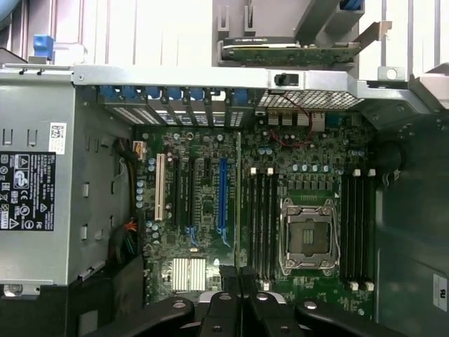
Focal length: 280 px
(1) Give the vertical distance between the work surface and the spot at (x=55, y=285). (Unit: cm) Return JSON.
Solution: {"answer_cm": 14.3}
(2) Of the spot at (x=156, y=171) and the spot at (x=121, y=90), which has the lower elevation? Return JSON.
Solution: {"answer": "spot at (x=156, y=171)"}
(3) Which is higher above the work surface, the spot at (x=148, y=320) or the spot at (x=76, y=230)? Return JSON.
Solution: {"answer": "spot at (x=148, y=320)"}
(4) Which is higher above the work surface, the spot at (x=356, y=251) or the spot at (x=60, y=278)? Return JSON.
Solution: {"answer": "spot at (x=60, y=278)"}
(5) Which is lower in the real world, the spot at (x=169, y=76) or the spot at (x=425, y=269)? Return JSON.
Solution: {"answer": "spot at (x=425, y=269)"}
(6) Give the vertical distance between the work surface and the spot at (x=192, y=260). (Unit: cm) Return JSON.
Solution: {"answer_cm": 0.0}
